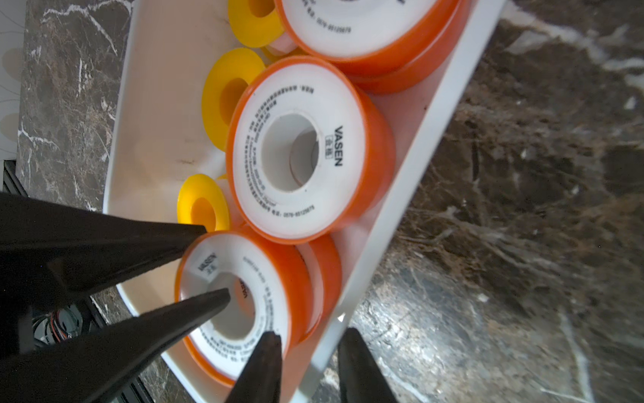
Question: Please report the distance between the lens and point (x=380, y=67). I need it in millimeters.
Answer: Depth: 101 mm.

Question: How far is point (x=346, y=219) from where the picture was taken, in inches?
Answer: Looks like 3.9 in.

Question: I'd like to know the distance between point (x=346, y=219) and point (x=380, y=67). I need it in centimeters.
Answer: Close to 5.7 cm.

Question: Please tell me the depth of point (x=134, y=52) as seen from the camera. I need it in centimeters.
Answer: Point (x=134, y=52) sits about 13.3 cm away.

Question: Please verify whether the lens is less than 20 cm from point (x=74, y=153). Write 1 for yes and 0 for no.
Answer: 0

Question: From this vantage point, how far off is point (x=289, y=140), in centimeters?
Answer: 11.9 cm or so.

